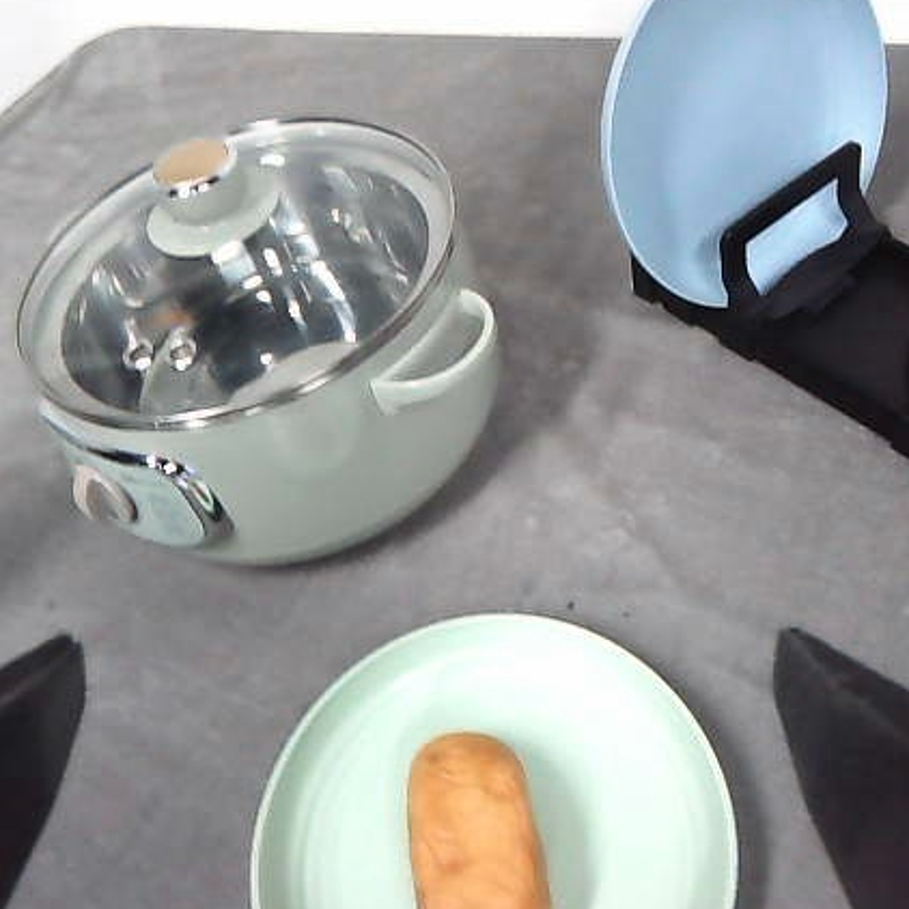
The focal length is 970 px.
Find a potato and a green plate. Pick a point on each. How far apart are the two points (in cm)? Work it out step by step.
Potato: pixel (479, 838), depth ≈ 37.3 cm
Green plate: pixel (347, 821), depth ≈ 43.6 cm
Gap in the image plane ≈ 5.9 cm
Depth gap = 43.6 − 37.3 = 6.3 cm
Total distance = √(gap in the image plane² + depth gap²) = √(5.9² + 6.3²) = 8.6 cm
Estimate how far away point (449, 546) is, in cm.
52.9
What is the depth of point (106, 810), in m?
0.475
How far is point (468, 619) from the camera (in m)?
0.469
